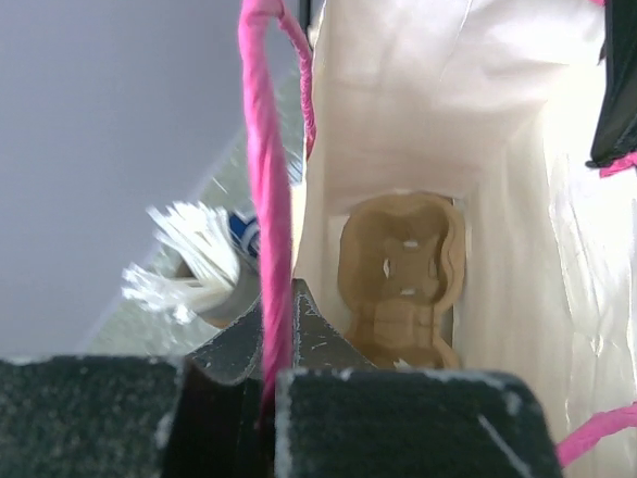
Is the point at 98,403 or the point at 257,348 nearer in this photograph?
the point at 98,403

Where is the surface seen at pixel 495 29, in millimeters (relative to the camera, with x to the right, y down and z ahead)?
(74, -87, 177)

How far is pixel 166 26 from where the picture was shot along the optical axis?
67.7 cm

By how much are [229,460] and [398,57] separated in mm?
179

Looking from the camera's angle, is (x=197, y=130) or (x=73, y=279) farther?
(x=197, y=130)

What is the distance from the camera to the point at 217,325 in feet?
2.014

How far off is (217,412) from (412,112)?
0.203 m

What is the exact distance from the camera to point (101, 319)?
2.559 ft

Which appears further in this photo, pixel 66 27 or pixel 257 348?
pixel 66 27

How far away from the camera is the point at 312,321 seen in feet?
0.332

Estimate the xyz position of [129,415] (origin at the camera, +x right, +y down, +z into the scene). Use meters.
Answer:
(-0.014, 0.013, 0.031)

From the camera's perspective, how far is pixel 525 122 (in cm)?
21.6

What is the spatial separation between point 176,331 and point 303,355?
71.0 cm

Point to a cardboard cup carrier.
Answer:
(400, 282)

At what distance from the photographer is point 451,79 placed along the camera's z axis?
202 mm

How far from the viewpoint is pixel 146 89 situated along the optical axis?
68.7 centimetres

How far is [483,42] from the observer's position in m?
0.183

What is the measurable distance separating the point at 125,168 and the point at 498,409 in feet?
2.529
